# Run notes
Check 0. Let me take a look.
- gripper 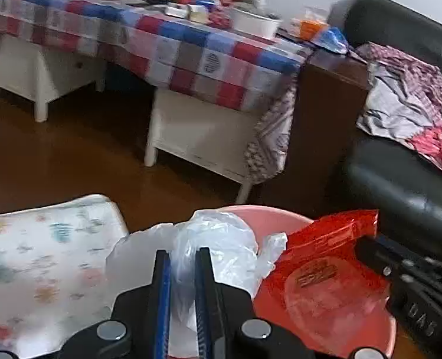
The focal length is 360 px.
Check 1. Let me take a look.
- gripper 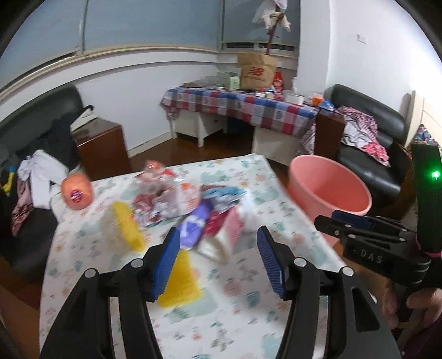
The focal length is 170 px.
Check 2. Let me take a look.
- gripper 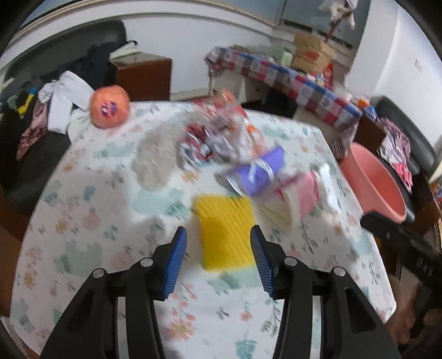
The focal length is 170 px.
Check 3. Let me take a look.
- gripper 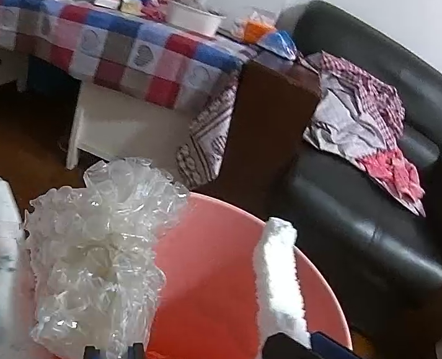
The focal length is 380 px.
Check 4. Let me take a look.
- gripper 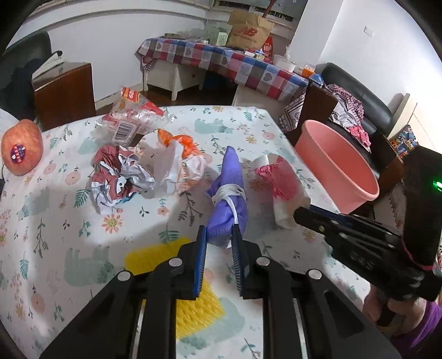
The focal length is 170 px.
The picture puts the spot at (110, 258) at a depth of 0.12 m.
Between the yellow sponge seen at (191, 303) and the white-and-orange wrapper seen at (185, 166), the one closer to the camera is the yellow sponge.
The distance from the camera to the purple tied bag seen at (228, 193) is 0.14 m.
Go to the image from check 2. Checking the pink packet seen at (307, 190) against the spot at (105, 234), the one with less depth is the spot at (105, 234).
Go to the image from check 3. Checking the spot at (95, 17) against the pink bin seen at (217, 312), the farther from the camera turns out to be the spot at (95, 17).
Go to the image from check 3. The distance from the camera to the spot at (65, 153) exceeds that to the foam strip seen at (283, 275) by 1.03 m.
